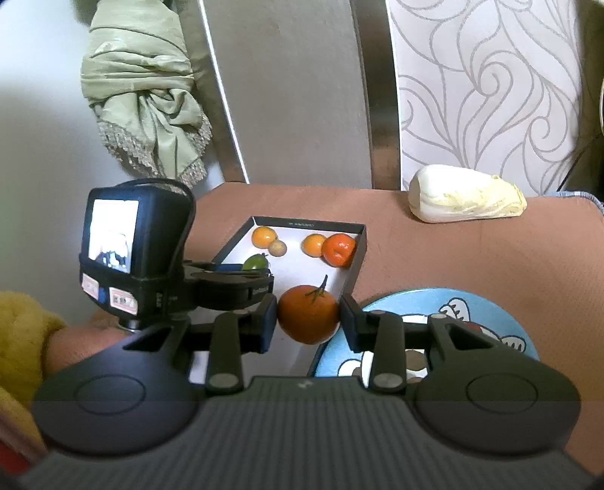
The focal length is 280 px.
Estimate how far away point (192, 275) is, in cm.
18.3
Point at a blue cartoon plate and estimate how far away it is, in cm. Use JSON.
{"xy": [483, 315], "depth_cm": 22.6}
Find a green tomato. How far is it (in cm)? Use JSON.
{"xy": [259, 261], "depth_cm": 31.3}
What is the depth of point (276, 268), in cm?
37.0
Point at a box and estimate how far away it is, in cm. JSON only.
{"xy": [288, 358], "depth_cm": 25.8}
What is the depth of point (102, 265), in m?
0.141
